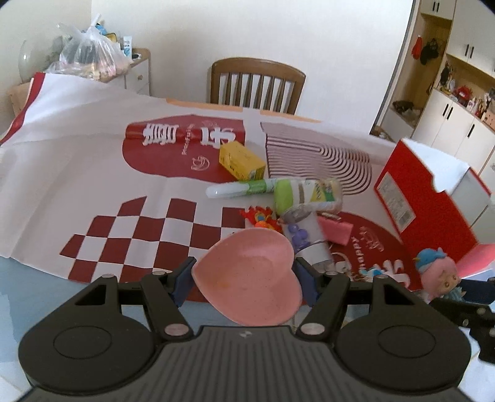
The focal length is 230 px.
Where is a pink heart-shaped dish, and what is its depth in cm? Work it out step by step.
Position in the image: (251, 278)
Edges: (199, 289), (292, 270)
Size in the image = sqrt((292 - 199)^2 + (289 - 270)^2) = 95 px
True size ≈ 5.3 cm
Distance from the camera = focal length * true size / size in the image = 230 * 5.3 / 95 = 12.8 cm
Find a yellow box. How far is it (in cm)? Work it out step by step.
Position in the image: (241, 160)
Edges: (231, 175), (250, 150)
Size in the image = sqrt((250 - 231)^2 + (175 - 150)^2) = 31 px
True size ≈ 4.4 cm
Distance from the camera = focal length * true size / size in the image = 230 * 4.4 / 31 = 32.6 cm
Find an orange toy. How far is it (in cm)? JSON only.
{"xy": [260, 216], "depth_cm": 26.3}
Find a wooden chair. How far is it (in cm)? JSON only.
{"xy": [258, 66], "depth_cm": 93.8}
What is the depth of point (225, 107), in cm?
50.1
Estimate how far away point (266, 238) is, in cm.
14.4
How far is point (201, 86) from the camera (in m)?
1.028
